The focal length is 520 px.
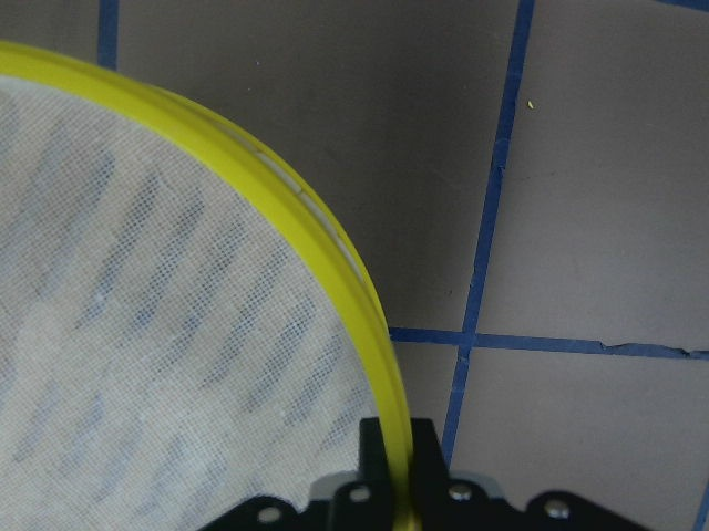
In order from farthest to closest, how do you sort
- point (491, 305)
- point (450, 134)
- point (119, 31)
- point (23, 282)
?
point (491, 305), point (450, 134), point (119, 31), point (23, 282)

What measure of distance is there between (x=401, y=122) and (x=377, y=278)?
10.0cm

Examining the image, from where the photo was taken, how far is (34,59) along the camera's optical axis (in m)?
0.104

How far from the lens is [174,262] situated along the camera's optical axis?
15.5 cm

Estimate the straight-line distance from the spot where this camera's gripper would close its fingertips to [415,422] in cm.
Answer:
1.4

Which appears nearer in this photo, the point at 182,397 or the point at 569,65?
the point at 182,397

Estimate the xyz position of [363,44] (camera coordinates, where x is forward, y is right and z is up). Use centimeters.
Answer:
(30.2, 0.4, 13.0)

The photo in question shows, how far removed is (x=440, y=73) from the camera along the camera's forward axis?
0.313 metres

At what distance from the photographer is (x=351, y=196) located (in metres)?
0.323

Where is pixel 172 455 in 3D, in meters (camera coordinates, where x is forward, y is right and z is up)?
(0.169, -0.061, -0.062)

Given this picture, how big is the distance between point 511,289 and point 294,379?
0.770 ft

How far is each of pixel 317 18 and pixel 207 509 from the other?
25.7cm

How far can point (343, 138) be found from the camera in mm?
314

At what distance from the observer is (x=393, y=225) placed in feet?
1.087

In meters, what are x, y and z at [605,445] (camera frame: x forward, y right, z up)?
(0.398, 0.193, -0.140)

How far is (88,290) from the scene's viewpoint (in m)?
0.160

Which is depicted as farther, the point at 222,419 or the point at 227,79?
the point at 227,79

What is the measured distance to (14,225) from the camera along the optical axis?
0.501 feet

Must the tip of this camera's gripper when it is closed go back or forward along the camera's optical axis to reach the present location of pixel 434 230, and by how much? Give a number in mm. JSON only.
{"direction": "forward", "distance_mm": 176}

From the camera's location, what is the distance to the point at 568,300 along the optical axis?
1.191ft

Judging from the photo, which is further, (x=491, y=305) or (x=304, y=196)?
(x=491, y=305)

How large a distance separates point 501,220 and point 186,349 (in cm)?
23.9

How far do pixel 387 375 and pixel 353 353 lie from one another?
0.094 feet

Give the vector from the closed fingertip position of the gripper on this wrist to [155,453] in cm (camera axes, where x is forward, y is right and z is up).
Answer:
(1.0, -7.8, -0.4)

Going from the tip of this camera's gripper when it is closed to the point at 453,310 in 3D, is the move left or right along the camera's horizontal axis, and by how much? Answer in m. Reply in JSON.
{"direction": "right", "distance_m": 0.054}

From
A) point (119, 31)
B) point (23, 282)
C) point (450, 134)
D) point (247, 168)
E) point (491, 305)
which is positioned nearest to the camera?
point (247, 168)
